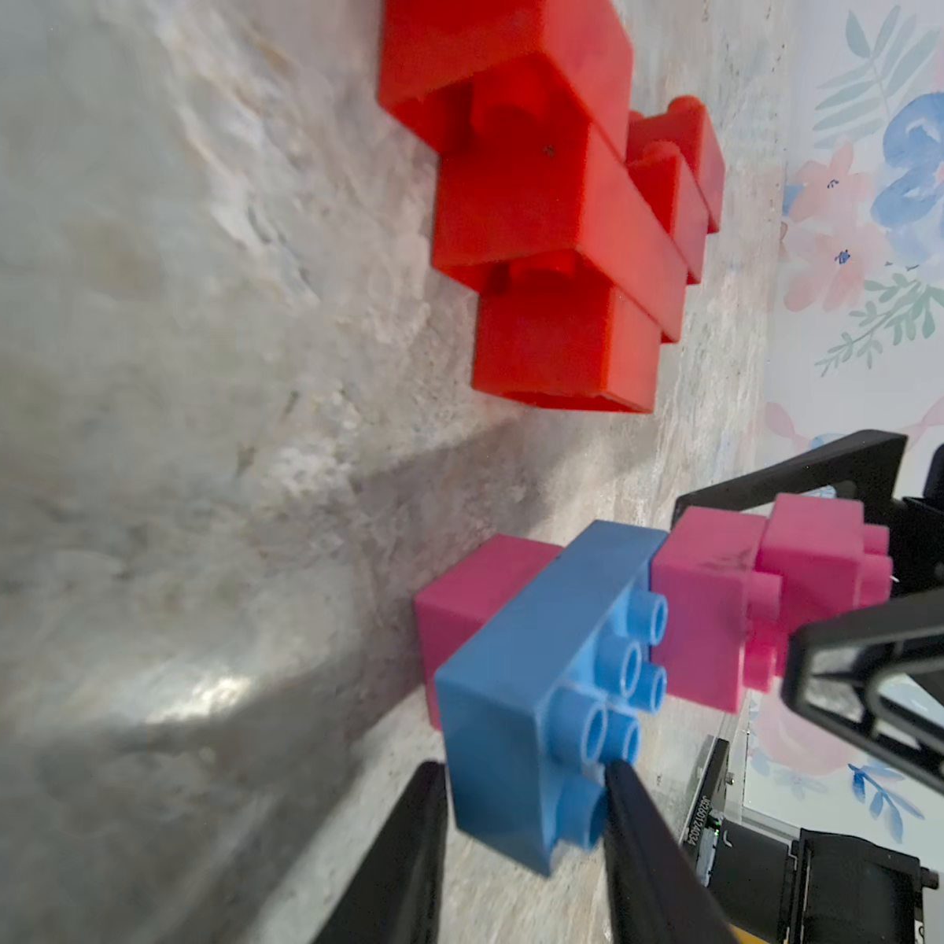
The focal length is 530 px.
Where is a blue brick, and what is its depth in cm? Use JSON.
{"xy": [545, 686], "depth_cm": 7.7}
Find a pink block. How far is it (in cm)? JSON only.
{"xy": [455, 604], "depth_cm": 10.0}
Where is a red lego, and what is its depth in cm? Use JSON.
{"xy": [681, 126], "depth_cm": 13.6}
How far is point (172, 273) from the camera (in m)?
0.060
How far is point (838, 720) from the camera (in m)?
0.098
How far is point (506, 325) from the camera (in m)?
0.106
